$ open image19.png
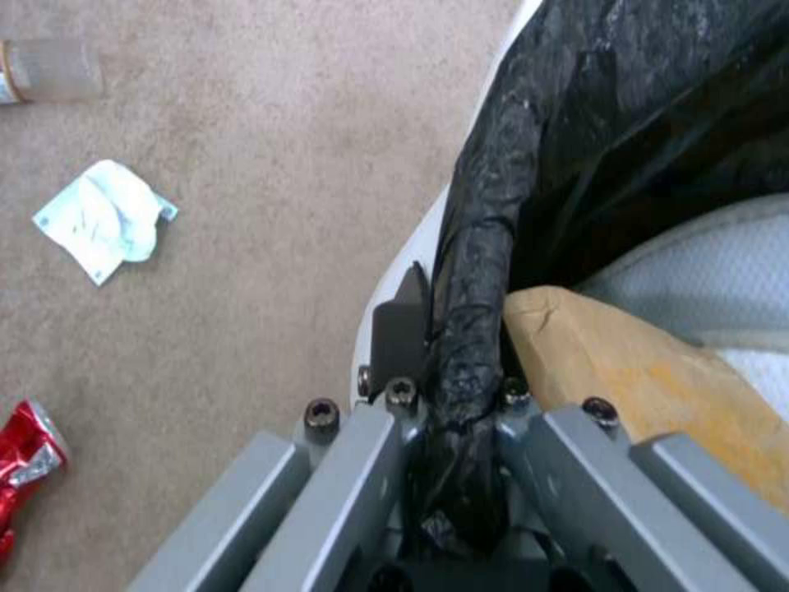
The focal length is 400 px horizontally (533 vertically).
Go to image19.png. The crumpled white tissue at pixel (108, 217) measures 4 inches across.
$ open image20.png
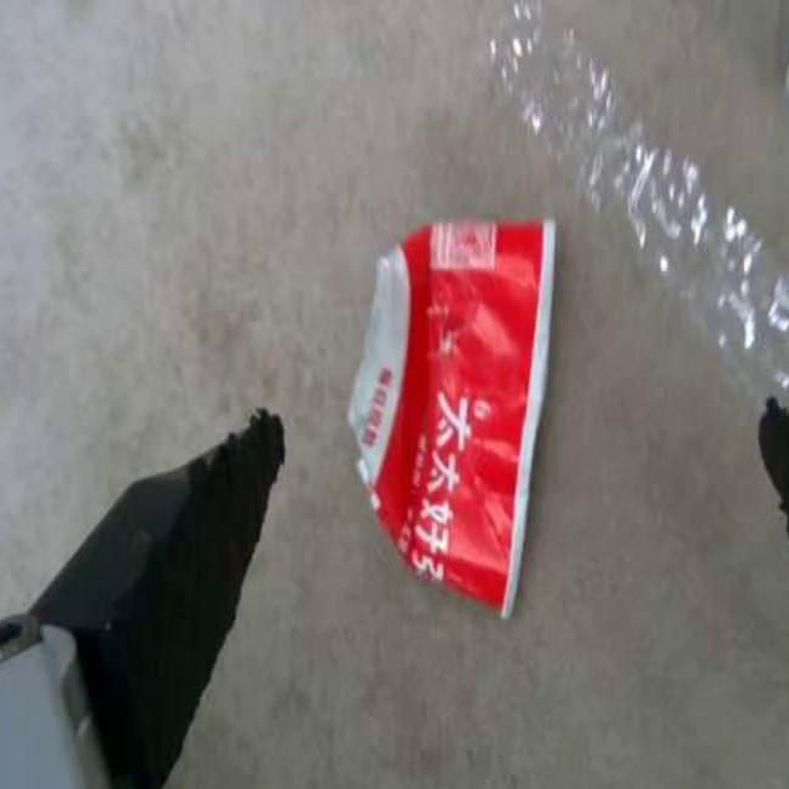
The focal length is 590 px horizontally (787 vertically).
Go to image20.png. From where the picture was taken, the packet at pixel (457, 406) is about 13 inches away.
